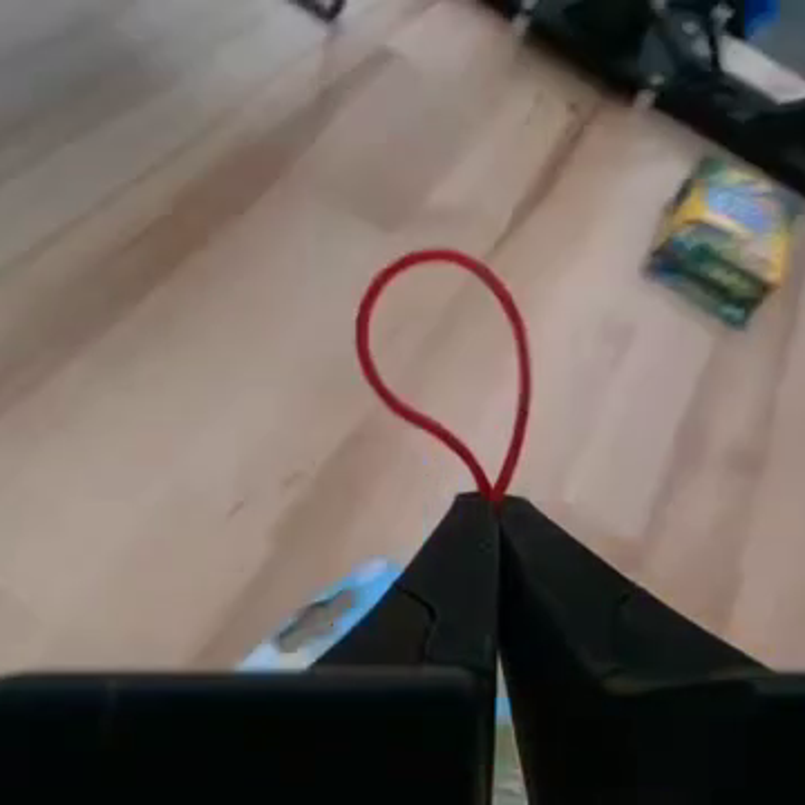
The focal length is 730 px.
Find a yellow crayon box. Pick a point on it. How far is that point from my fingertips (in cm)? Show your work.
Where the fingertips would meet: pixel (495, 535), depth ~ 11.0 cm
Yellow crayon box: pixel (727, 226), depth ~ 44.0 cm
Forward = object depth - fingertip depth = 44.0 - 11.0 = 33.0 cm
Right of the fingertips ~ 17.2 cm
Down from the fingertips ~ -13.0 cm
Distance = sqrt(forward**2 + right**2 + down**2) = sqrt(33.0**2 + 17.2**2 + (-13.0)**2) = 39.4 cm
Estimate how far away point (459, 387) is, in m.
0.34
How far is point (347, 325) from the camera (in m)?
0.34
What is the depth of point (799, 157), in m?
0.53
